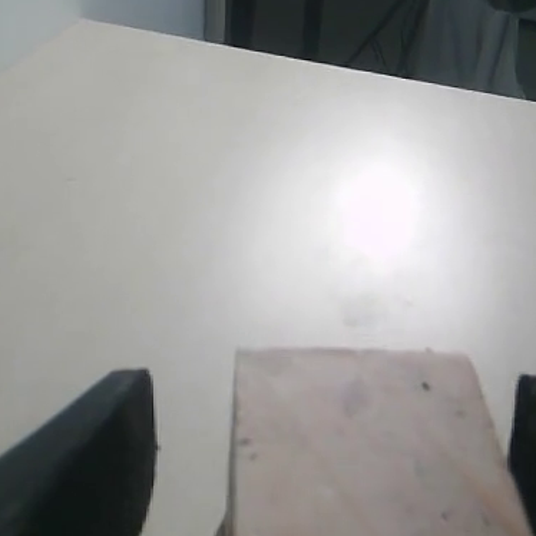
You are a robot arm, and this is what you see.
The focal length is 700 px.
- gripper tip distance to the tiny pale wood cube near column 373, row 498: 3 cm
